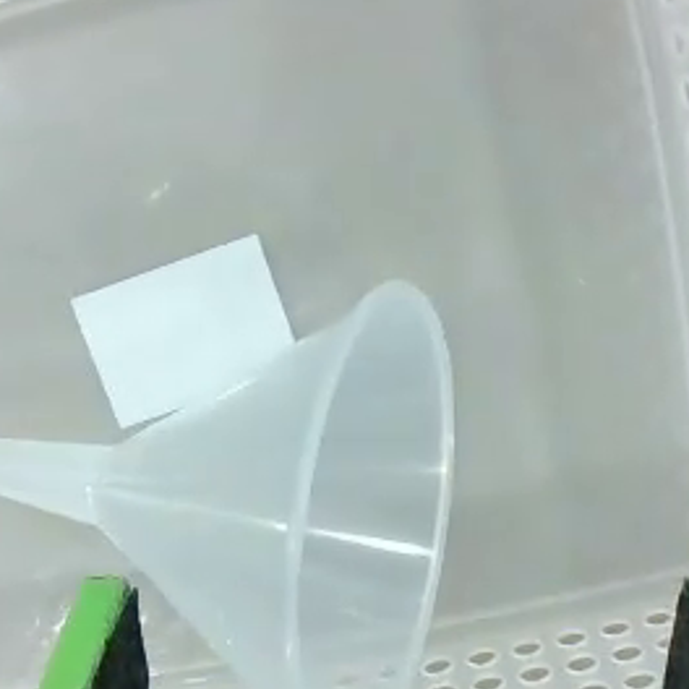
Along its longest axis, the white paper slip measures 2 inches.
